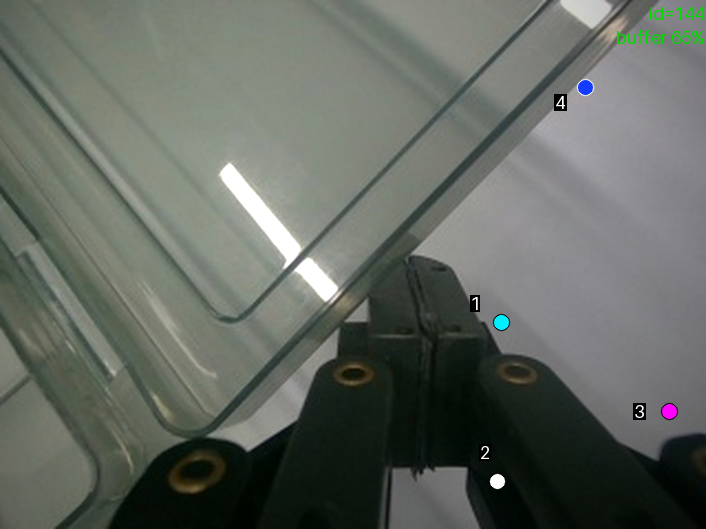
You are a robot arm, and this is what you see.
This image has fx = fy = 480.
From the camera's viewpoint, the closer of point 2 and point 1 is point 2.
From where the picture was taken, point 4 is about 13.8 cm away.
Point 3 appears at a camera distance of 10.8 cm.
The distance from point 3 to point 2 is 6.8 cm.
